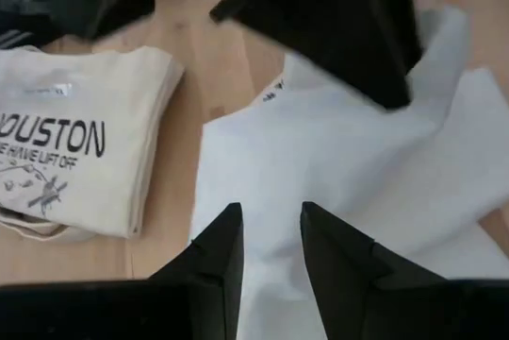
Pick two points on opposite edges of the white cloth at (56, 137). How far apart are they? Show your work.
True size ≈ 15.6 cm
Edges: (35, 216), (79, 56)
Size in the image = √((79 - 35)² + (216 - 56)²) = 166 px
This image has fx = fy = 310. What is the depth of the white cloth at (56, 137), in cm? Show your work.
Distance = focal length · true size / size in the image = 310 · 15.6 / 166 = 29.1 cm
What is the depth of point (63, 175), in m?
0.279
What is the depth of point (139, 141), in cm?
24.4
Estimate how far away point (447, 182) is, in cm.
19.1
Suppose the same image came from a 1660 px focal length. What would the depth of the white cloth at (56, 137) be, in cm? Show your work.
Distance = focal length · true size / size in the image = 1660 · 15.6 / 166 = 156.0 cm
